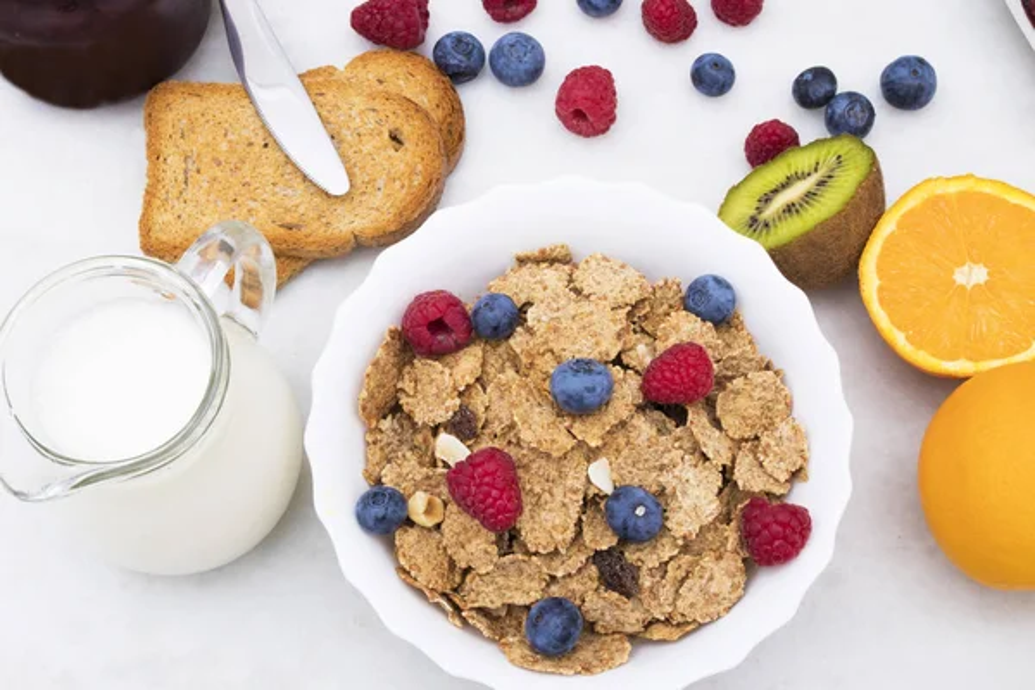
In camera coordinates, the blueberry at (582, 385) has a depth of 21.3 inches.
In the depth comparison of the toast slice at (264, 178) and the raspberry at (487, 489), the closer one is the raspberry.
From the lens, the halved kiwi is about 23.5 inches away.
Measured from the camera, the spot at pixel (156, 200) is 24.8 inches away.
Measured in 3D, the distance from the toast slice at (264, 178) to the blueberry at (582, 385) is 6.1 inches.
